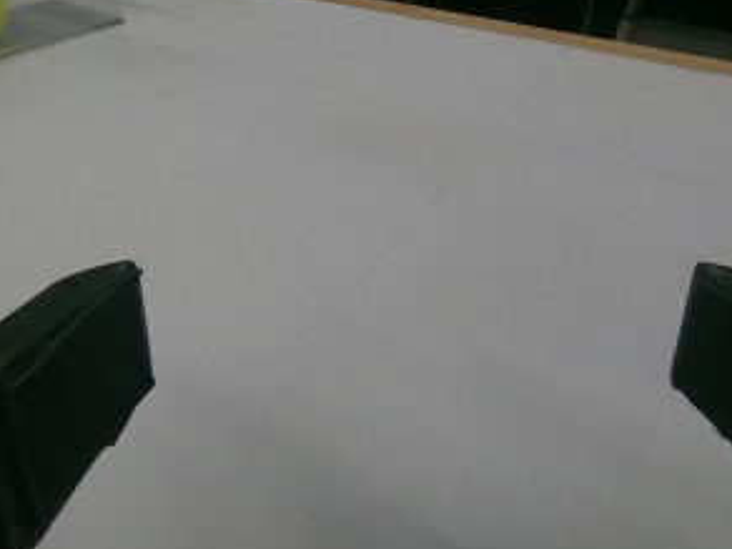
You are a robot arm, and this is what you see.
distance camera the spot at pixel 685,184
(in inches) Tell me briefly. Roughly 9.5 inches from the viewpoint.
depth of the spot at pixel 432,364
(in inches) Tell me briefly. Looks like 6.4 inches.
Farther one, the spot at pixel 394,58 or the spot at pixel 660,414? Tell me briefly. The more distant is the spot at pixel 394,58.
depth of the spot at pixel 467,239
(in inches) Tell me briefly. That's 8.2 inches.
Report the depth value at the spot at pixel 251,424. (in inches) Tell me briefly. The spot at pixel 251,424 sits about 5.8 inches away.
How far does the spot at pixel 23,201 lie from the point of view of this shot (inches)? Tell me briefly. Roughly 8.8 inches.
